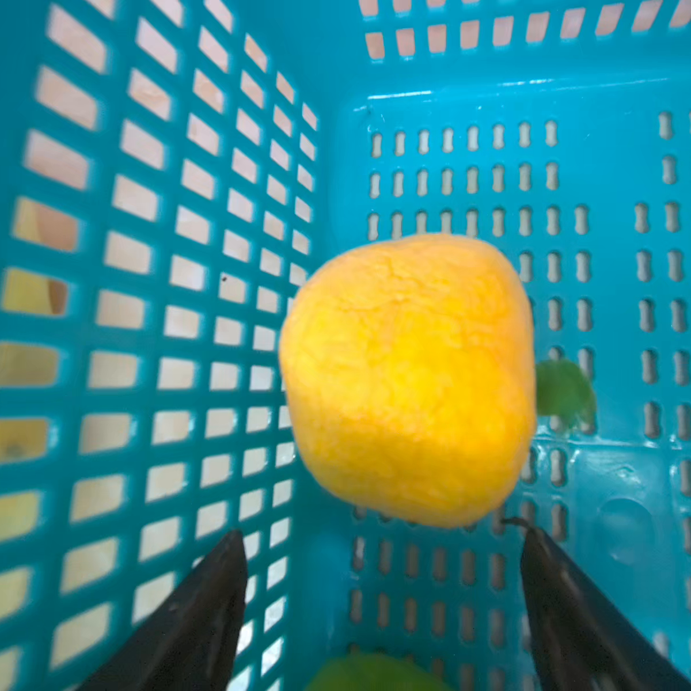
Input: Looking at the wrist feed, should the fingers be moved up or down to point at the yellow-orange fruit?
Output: Up.
